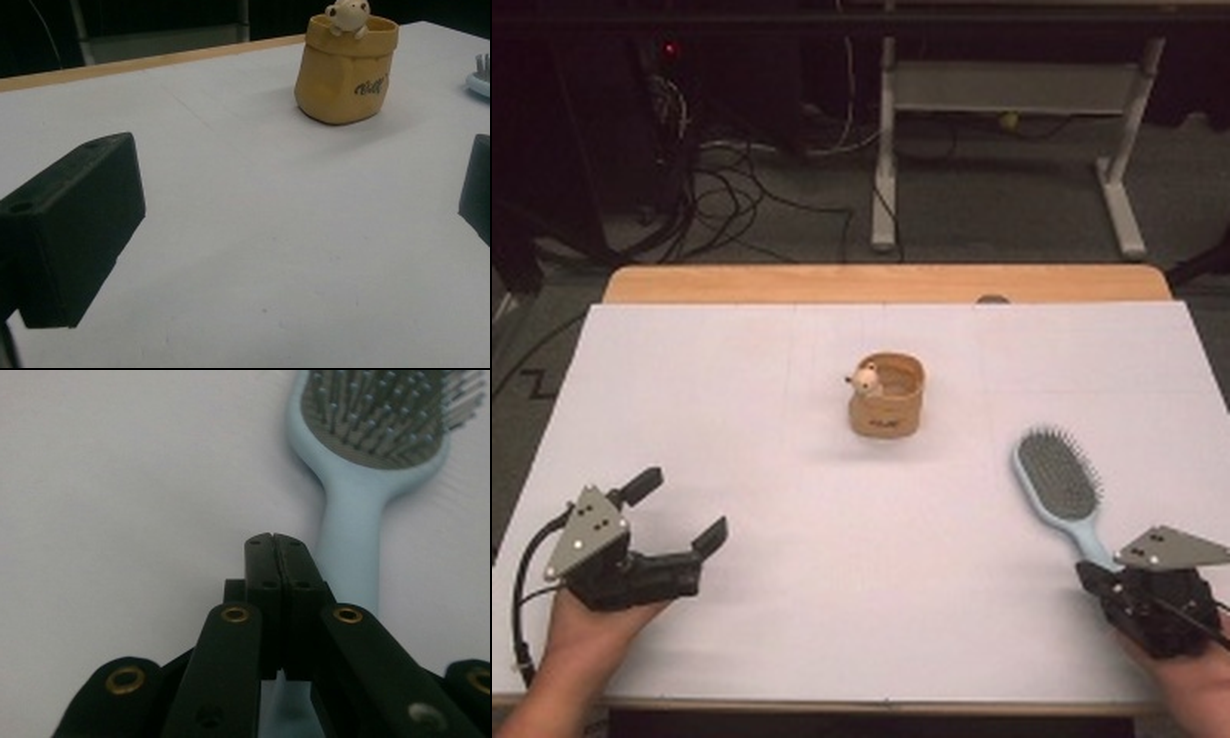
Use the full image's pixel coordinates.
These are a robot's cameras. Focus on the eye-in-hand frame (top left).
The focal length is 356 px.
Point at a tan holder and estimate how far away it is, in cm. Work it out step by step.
Pixel: (344, 72)
Edges: (334, 125), (352, 33)
Size in pixels = √((352 - 334)² + (125 - 33)²) = 94 px
Actual size ≈ 7.4 cm
Distance from the camera = focal length · actual size / size in pixels = 356 · 7.4 / 94 = 28.0 cm
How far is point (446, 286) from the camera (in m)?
0.17
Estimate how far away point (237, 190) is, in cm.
22.8
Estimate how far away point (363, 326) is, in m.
0.15
